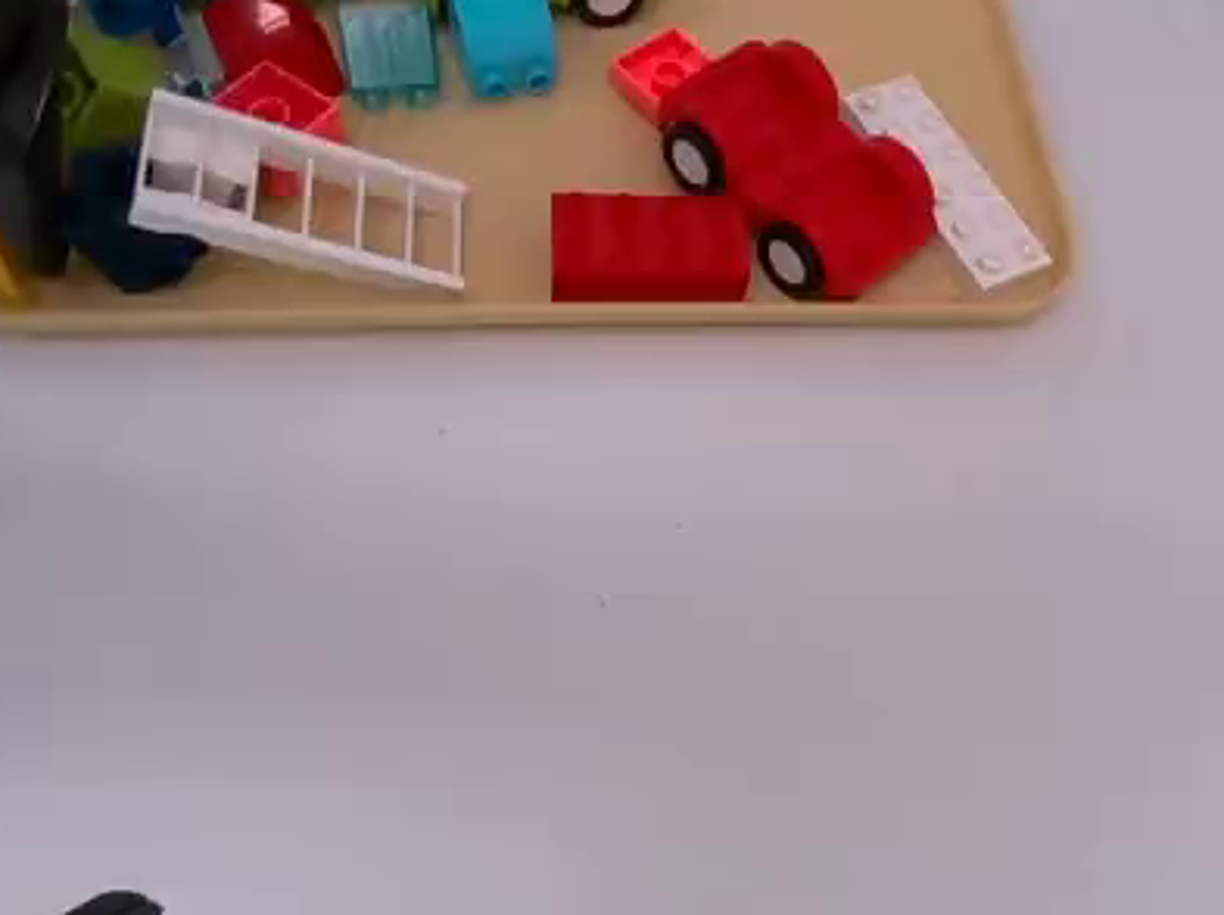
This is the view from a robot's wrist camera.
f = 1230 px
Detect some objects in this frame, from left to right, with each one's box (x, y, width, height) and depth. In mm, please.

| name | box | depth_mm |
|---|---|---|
| white toy ladder | [128, 90, 339, 203] | 360 |
| red toy brick | [215, 62, 131, 137] | 396 |
| blue toy brick | [339, 0, 100, 109] | 416 |
| red toy brick | [551, 193, 200, 109] | 392 |
| red toy brick | [610, 28, 100, 96] | 437 |
| red toy car | [660, 40, 274, 259] | 404 |

